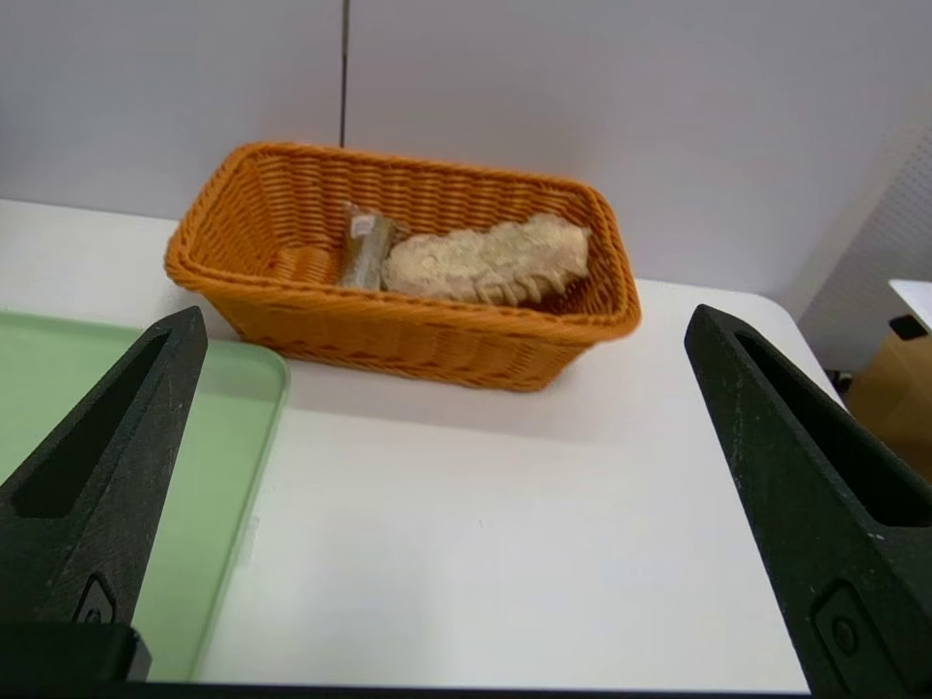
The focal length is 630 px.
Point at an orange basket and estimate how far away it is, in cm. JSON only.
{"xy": [252, 255], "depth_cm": 49.5}
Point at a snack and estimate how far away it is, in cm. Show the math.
Pixel: (507, 265)
Endpoints: (384, 285), (587, 249)
Size in the image = √((587 − 384)² + (285 − 249)²) = 206 px
True size ≈ 14.3 cm
Distance from the camera = focal length × true size ÷ size in the image = 630 × 14.3 ÷ 206 = 43.7 cm
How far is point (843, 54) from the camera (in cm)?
43.0
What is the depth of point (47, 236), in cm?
54.7
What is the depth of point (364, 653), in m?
0.306
